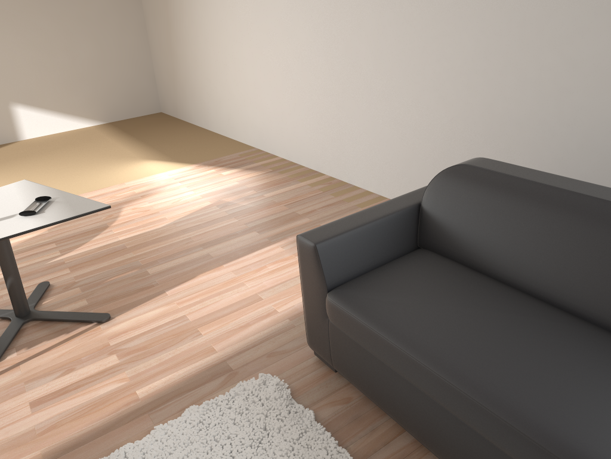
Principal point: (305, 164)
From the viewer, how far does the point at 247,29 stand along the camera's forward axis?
5560mm

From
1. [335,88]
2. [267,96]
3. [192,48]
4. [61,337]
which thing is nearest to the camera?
[61,337]

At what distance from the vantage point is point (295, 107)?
5.15 meters

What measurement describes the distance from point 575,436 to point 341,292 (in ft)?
3.23

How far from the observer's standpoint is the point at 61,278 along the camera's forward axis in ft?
11.5

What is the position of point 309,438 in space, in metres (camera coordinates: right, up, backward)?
(0.01, -1.05, -2.02)

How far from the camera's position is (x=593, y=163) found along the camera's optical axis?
2.80 m

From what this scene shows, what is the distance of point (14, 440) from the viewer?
2193mm

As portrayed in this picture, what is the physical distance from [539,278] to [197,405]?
1499 mm

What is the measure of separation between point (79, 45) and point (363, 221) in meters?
6.73

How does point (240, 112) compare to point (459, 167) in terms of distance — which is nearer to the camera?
point (459, 167)

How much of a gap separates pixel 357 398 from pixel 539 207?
110 centimetres

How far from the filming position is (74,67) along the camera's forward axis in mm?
7748

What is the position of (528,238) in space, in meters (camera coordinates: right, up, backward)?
(0.88, -0.29, -2.06)

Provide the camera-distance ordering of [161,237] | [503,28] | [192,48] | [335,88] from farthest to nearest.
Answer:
[192,48] > [335,88] > [161,237] > [503,28]

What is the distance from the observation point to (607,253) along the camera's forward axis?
1828 mm

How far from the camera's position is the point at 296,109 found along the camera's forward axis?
16.9ft

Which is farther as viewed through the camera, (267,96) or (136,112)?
(136,112)

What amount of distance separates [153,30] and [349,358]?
22.7 ft

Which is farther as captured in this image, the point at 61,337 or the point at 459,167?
the point at 61,337

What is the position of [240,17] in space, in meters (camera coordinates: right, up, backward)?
(-0.70, 1.57, -5.63)

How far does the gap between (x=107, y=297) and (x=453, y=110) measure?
2.51 meters

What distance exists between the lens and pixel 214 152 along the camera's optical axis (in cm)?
607
